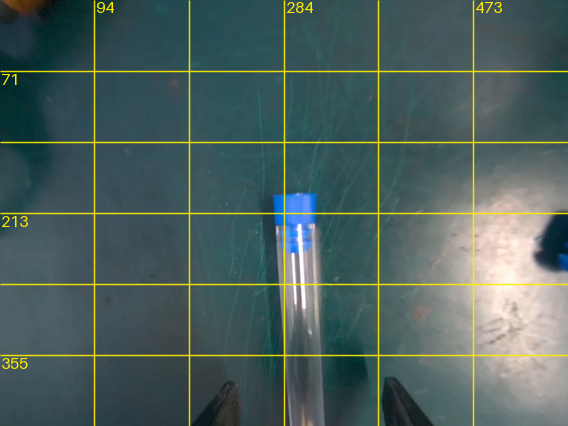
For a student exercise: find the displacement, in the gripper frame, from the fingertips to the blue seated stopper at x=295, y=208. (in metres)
0.006m left, then 0.056m up, then 0.027m forward
